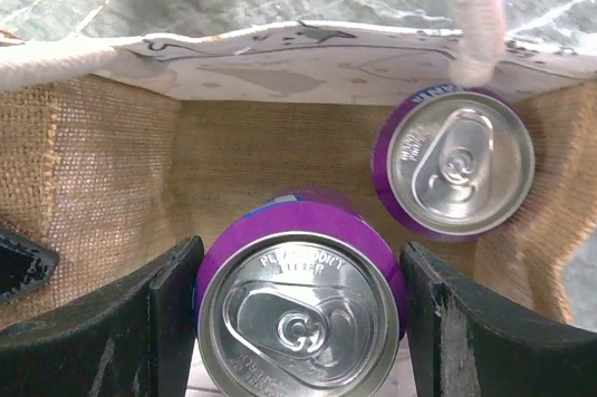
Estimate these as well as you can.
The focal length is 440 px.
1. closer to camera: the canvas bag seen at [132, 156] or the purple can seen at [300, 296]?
the purple can
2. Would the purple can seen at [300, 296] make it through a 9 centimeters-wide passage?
yep
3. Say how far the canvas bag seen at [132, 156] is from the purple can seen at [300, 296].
0.142 meters
